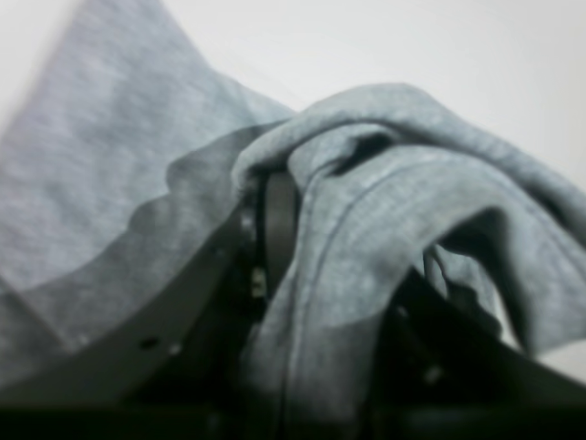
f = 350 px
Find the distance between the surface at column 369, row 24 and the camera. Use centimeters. 20.5cm
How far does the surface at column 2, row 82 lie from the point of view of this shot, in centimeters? 13.5cm
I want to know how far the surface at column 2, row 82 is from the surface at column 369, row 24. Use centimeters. 17.8cm
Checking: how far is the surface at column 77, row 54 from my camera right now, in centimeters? 14.4cm
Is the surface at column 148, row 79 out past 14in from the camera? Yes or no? no
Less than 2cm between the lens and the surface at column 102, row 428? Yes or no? no
